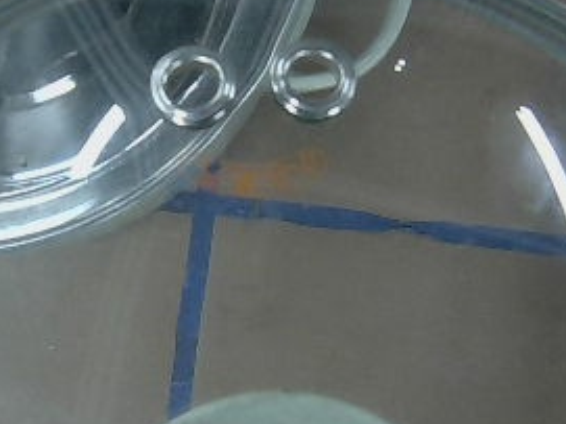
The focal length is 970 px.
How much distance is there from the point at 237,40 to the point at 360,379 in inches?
8.19

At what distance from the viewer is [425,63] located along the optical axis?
44.3cm

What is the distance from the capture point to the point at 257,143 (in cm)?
44.1

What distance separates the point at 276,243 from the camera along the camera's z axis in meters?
0.44

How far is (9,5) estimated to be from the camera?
0.631 ft

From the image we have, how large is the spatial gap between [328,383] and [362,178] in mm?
96

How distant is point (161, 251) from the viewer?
438 millimetres

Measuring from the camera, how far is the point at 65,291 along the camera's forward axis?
16.75 inches

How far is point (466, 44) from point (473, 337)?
5.24 inches

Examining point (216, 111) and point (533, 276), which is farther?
point (533, 276)

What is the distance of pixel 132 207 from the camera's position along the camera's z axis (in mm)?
316

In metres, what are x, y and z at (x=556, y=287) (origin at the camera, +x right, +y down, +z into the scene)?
(0.127, 0.035, 0.457)

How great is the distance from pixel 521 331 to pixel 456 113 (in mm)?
106

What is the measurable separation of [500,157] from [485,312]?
0.07 metres

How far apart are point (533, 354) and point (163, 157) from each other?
231 millimetres

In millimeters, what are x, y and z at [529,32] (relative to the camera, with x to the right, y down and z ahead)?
(50, -36, 203)

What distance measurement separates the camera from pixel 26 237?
0.32 m

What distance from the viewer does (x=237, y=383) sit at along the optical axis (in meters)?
0.44

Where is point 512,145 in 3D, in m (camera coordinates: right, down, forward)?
(0.104, -0.030, 0.451)

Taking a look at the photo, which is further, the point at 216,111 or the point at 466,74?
the point at 466,74
